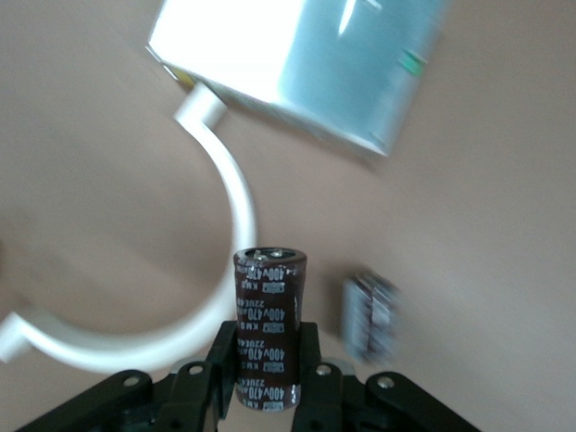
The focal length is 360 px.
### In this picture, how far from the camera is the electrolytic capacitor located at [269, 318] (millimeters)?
139 millimeters

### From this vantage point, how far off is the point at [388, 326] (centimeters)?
21.4 centimeters

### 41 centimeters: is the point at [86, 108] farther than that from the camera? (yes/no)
no

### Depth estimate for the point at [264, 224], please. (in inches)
9.1 inches

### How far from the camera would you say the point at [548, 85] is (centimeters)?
23.2 centimeters

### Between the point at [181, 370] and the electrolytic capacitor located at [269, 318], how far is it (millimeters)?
37 millimeters

